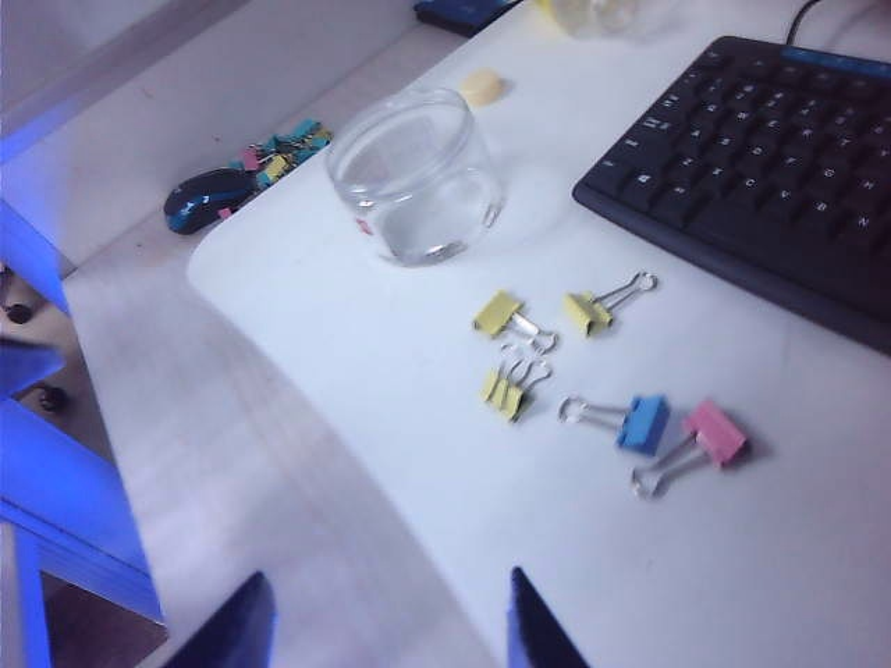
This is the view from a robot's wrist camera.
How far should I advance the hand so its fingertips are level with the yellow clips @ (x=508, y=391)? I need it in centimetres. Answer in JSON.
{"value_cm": 19.6}
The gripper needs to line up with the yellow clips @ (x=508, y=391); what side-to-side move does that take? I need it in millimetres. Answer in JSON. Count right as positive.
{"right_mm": 33}
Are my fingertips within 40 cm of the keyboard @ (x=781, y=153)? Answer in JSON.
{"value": true}
